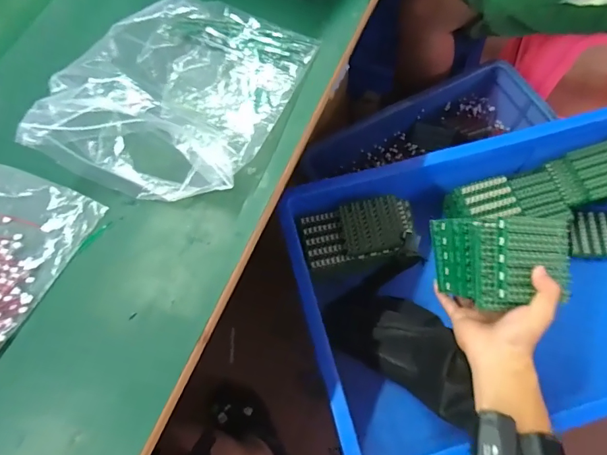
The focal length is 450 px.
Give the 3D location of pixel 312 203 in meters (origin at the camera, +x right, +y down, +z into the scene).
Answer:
(0.013, -0.036, 0.662)

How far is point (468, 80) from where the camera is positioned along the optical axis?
93.3 cm

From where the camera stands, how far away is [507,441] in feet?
1.232

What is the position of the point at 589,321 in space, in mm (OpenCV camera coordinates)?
(474, 155, 734)

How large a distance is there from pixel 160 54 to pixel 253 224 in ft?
0.619

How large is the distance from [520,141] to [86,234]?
0.626m

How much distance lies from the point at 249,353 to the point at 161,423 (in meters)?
0.737

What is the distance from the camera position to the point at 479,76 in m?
0.928

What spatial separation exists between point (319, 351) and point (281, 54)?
1.144ft

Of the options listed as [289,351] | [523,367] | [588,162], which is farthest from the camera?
[289,351]

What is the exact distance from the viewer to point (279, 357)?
3.288 ft

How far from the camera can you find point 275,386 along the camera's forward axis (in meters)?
0.985

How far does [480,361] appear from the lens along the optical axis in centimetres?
45.3

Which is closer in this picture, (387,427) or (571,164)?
(387,427)

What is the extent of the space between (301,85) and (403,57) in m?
0.588

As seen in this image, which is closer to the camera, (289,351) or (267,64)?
(267,64)

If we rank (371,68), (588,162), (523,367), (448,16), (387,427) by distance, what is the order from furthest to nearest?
(371,68) → (448,16) → (588,162) → (387,427) → (523,367)

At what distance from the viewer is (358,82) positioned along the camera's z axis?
44.68 inches

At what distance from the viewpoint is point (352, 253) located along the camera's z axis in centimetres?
65.0

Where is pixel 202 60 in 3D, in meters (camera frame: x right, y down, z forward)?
(-0.095, -0.157, 0.427)

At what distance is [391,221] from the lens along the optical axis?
652 mm

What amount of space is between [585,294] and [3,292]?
2.631 feet

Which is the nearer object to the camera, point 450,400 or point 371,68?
point 450,400
